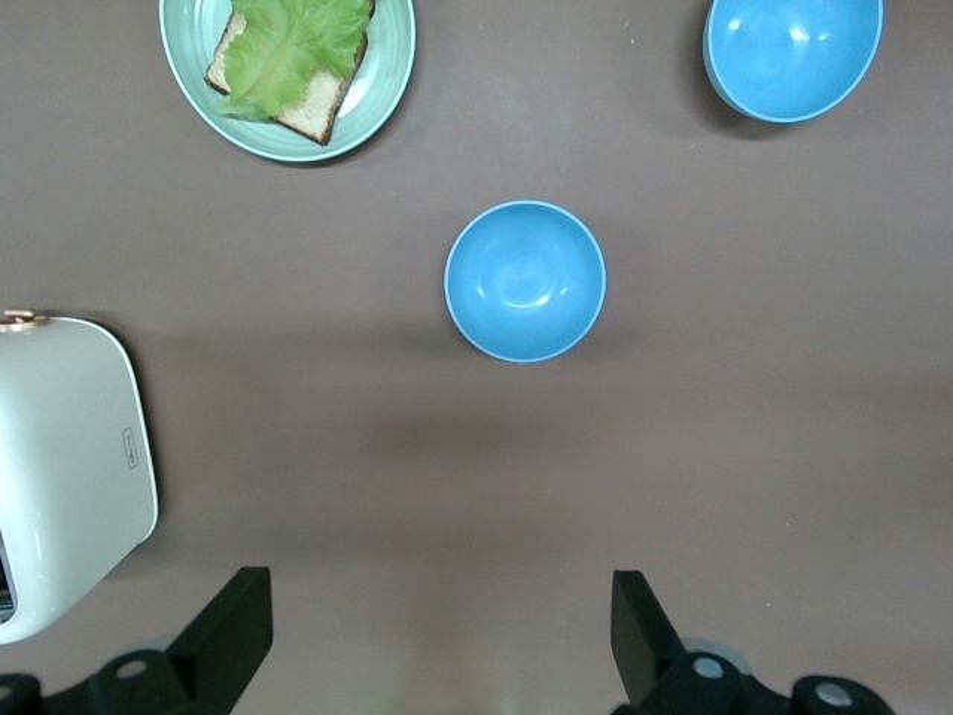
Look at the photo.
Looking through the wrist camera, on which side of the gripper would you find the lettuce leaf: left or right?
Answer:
left
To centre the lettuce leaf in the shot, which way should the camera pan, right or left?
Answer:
left
